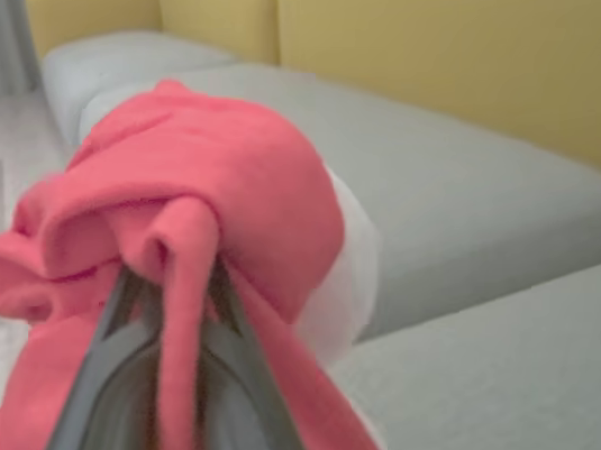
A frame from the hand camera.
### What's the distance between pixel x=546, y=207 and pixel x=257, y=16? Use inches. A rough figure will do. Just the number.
46

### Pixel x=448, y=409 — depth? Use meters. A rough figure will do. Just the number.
0.37

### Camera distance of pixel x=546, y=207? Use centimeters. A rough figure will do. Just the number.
70

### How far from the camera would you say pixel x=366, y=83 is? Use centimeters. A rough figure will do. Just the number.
126

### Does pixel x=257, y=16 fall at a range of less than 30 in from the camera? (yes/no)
no

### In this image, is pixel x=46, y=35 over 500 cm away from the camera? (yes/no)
no

